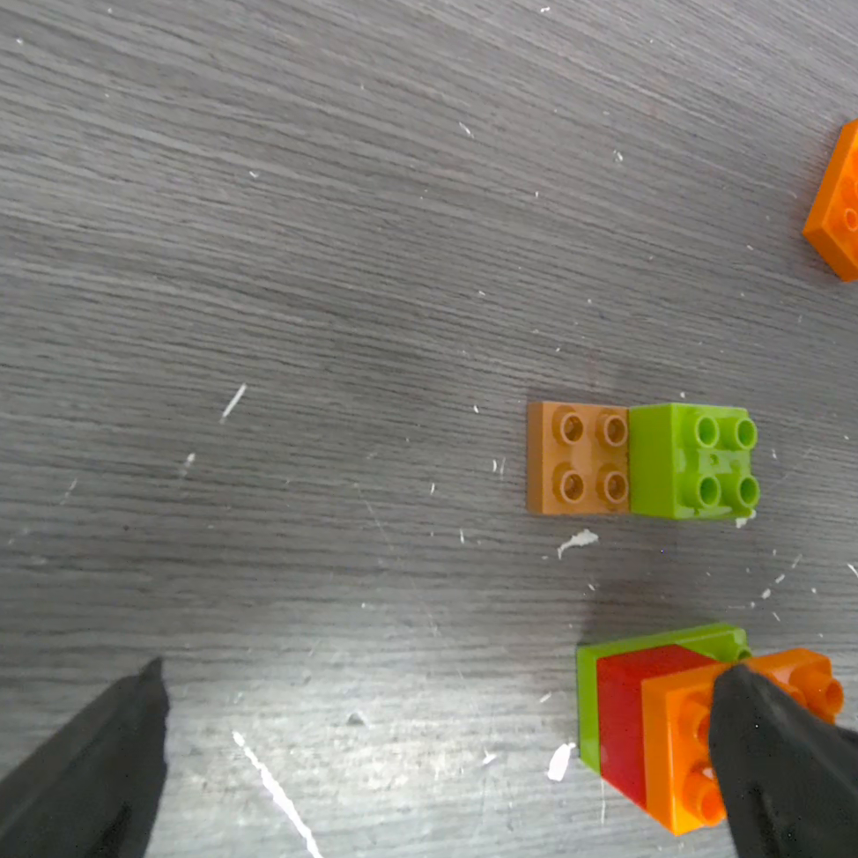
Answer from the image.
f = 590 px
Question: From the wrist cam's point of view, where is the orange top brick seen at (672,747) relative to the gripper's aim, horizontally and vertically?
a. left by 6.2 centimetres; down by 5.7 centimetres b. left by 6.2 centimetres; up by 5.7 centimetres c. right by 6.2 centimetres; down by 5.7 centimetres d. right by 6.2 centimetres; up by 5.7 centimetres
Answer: c.

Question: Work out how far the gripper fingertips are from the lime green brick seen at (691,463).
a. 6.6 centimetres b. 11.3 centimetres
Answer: b.

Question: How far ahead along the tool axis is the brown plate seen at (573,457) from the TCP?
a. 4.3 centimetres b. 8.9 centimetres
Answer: b.

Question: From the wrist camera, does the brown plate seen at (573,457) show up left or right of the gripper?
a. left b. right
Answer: b.

